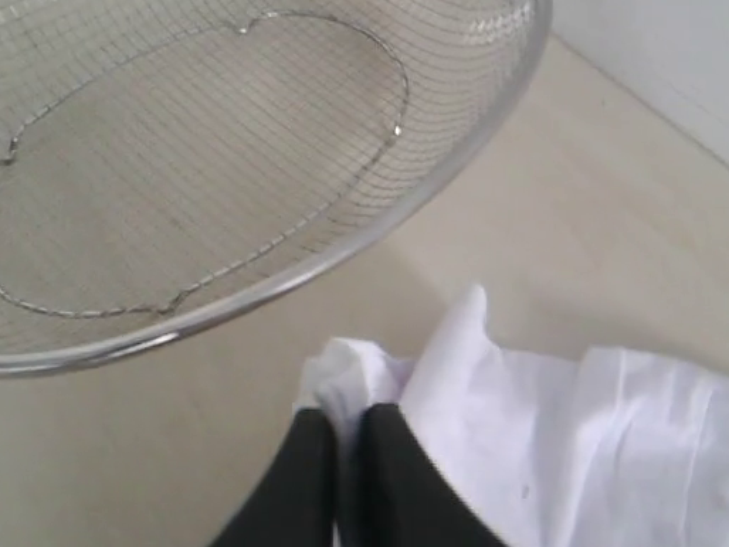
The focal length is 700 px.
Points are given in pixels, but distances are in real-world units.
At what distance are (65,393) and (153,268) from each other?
0.06 m

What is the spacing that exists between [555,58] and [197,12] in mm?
194

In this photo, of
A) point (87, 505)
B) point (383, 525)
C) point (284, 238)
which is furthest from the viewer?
point (284, 238)

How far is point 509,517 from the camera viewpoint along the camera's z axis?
0.23 metres

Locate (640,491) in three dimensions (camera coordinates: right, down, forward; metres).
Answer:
(0.095, 0.075, 0.245)

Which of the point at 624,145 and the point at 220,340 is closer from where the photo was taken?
the point at 220,340

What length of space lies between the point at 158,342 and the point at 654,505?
0.571 feet

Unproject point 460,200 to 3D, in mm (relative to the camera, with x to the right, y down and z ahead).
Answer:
(43, -33, 316)

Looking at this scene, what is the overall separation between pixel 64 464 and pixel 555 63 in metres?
0.31

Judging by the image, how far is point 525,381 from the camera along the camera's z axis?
0.27m

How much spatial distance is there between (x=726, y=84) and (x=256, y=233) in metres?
0.23

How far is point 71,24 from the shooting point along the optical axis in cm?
35.9

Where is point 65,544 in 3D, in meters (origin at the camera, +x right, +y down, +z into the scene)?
(-0.094, 0.086, 0.221)

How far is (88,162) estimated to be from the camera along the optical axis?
0.31 meters

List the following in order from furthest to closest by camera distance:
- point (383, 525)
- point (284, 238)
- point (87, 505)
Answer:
point (284, 238)
point (87, 505)
point (383, 525)

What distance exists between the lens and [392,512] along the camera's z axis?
84 millimetres

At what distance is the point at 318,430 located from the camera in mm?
106

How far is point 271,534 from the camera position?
0.258 ft

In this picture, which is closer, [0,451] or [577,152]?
[0,451]

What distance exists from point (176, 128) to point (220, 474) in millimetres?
166

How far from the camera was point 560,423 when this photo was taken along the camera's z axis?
0.26 metres

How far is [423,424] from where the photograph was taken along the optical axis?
0.24m

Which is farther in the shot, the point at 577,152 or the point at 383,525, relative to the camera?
the point at 577,152
